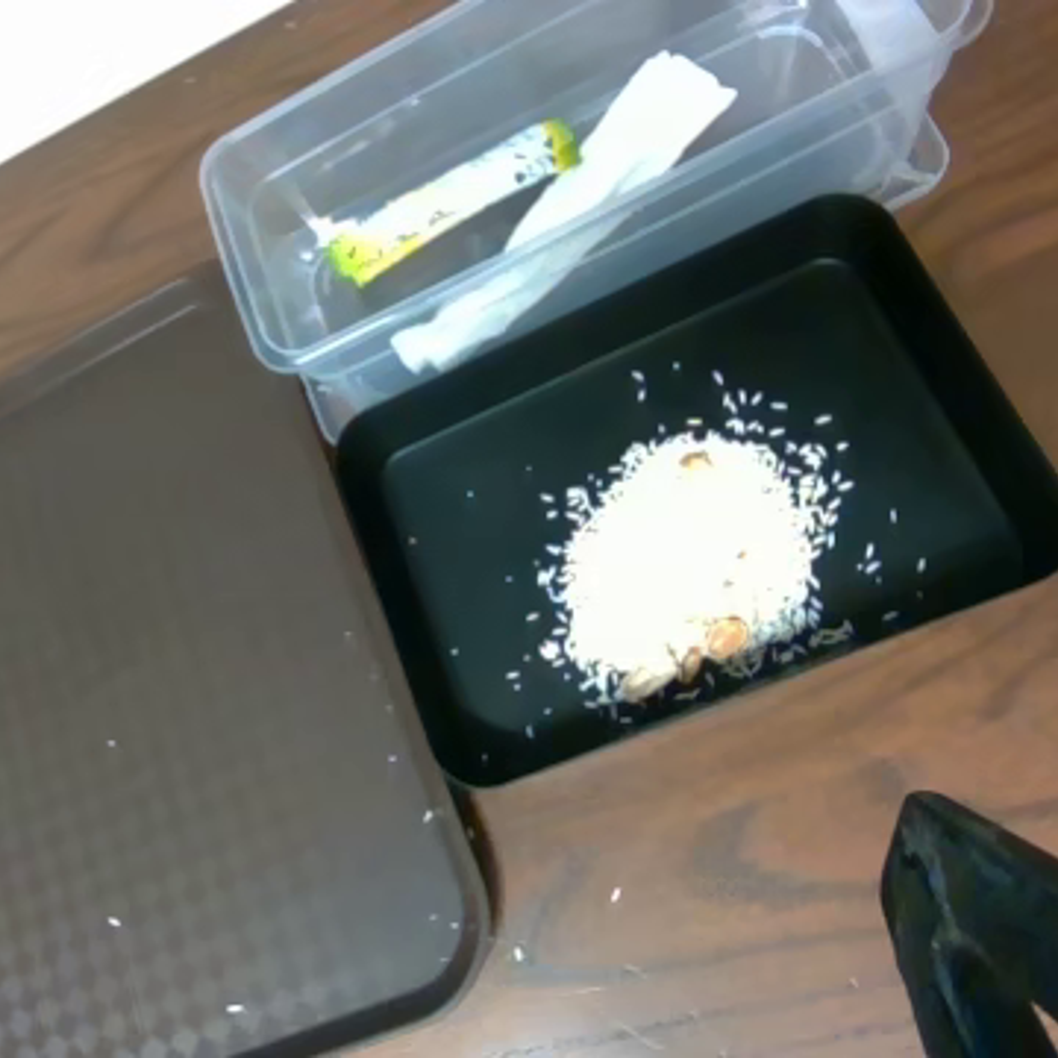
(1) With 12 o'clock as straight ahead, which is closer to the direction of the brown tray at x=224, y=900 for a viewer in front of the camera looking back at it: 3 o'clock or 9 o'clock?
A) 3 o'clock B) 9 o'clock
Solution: A
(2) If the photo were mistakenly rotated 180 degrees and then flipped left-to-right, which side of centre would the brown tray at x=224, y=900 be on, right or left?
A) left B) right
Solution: A
